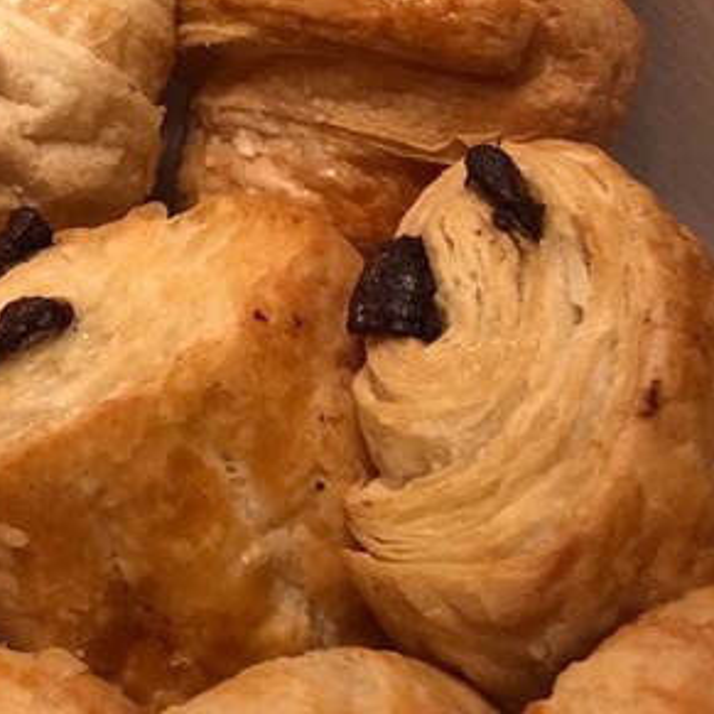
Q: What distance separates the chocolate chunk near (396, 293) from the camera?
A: about 346 mm
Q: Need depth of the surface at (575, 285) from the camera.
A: about 342 mm
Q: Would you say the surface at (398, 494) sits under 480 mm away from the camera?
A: yep
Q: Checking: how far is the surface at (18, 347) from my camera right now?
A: about 349 mm
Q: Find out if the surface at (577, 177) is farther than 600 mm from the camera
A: nope
